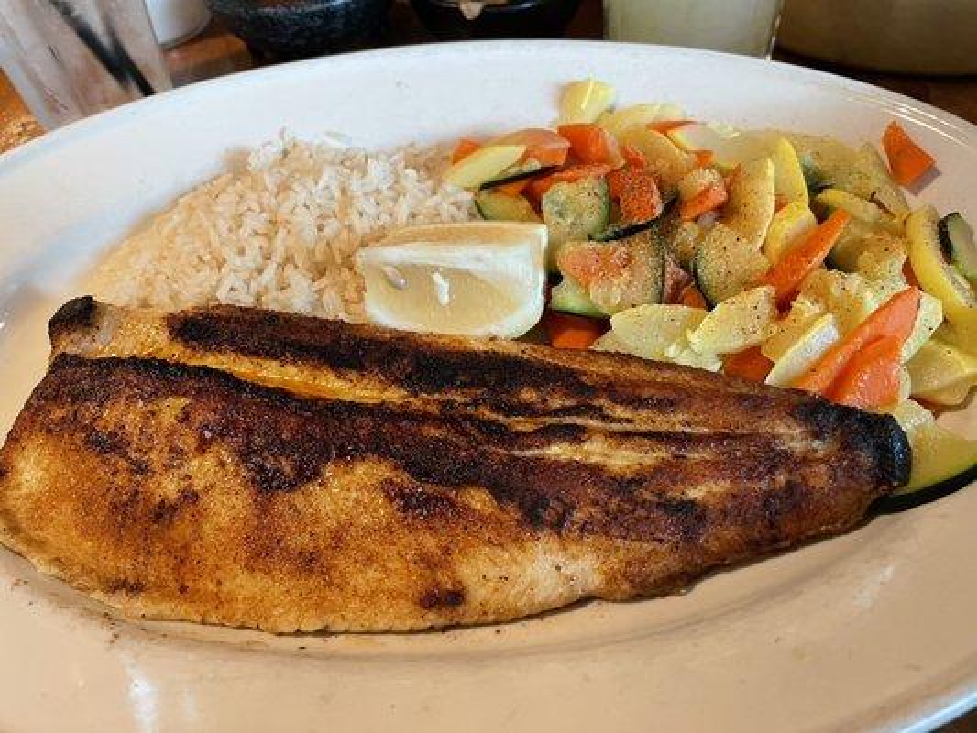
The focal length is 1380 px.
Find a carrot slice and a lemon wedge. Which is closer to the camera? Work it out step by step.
Carrot slice: pixel (860, 338), depth ≈ 38.9 cm
Lemon wedge: pixel (457, 279), depth ≈ 43.1 cm
Depths: 38.9 < 43.1
Closer: carrot slice
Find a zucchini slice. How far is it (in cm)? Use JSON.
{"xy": [930, 460], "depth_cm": 36.8}
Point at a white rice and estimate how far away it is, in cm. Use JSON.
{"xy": [279, 229], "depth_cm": 46.2}
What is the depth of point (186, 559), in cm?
36.1
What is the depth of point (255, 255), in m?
0.456
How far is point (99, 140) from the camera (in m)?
0.487
